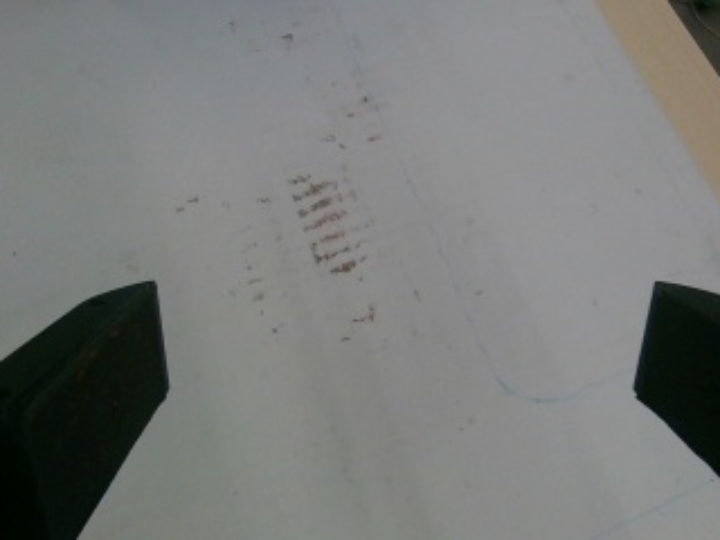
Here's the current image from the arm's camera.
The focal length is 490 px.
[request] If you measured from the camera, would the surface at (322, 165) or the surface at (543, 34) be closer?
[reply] the surface at (322, 165)
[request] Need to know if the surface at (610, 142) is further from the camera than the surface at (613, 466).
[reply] yes
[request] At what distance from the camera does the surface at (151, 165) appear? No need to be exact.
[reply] 0.31 metres
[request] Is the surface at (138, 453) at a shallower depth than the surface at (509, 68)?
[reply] yes
